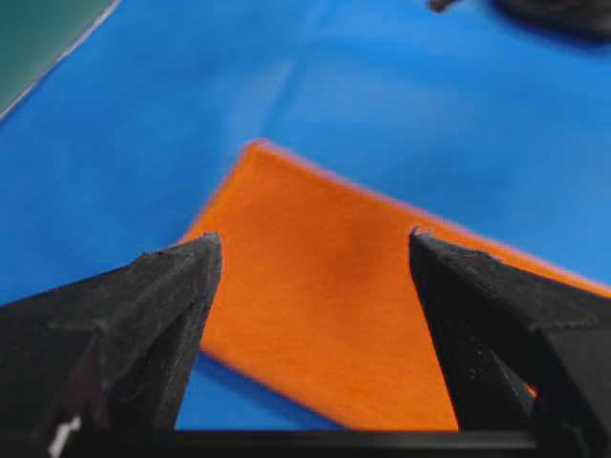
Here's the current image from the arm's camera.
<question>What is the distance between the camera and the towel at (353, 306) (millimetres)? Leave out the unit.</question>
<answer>346</answer>
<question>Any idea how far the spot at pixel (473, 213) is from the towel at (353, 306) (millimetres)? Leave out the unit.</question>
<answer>115</answer>
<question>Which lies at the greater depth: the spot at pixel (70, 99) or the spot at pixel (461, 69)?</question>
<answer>spot at pixel (461, 69)</answer>
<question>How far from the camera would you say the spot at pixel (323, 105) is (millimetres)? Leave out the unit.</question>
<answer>459</answer>
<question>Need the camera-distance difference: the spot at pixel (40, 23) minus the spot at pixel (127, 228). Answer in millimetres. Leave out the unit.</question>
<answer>125</answer>
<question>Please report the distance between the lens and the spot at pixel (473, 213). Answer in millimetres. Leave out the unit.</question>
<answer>403</answer>
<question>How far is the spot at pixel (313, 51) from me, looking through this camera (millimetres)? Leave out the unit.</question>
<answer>503</answer>
